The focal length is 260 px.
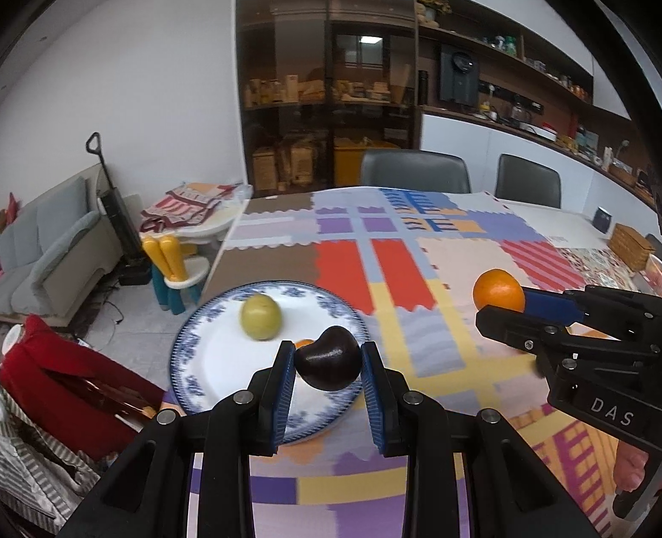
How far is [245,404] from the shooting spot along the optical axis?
7.0cm

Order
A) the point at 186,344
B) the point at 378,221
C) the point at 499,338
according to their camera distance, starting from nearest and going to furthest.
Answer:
the point at 499,338 → the point at 186,344 → the point at 378,221

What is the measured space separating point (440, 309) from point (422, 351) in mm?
76

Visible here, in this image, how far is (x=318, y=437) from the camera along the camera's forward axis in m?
0.190

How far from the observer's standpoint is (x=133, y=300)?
1.358 metres

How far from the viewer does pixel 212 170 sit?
1.424 meters

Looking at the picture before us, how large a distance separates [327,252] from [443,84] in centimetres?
145.6

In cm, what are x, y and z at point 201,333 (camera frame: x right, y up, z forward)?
(-15.1, -7.3, 27.1)

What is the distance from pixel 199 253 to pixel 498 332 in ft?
4.690

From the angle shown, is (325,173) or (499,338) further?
(325,173)

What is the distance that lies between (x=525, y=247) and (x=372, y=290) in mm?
393

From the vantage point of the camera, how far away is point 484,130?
3.274 ft

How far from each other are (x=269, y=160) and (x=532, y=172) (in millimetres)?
1227

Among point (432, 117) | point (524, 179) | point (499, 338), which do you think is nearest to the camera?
point (499, 338)

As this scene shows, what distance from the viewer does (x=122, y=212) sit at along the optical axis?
1294 millimetres

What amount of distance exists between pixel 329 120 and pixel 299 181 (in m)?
0.374

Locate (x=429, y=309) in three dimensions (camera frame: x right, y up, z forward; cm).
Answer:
(12.6, -5.1, 31.7)

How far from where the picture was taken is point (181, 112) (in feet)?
3.835

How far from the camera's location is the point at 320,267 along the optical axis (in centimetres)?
39.3

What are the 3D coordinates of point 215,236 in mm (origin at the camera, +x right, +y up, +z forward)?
(-530, 154, 1118)

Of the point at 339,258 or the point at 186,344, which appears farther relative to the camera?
the point at 339,258

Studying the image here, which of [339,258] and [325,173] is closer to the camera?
[339,258]

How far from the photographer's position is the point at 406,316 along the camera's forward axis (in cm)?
30.8
